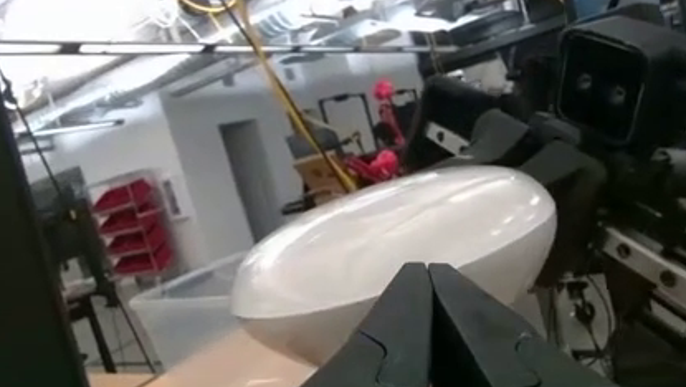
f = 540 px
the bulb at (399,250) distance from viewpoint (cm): 17
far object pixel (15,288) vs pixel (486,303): pixel (15,288)
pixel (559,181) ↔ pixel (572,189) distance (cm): 1
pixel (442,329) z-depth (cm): 9
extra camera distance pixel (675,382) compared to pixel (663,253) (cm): 34
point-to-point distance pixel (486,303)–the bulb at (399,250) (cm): 9
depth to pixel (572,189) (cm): 24
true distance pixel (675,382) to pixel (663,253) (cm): 46
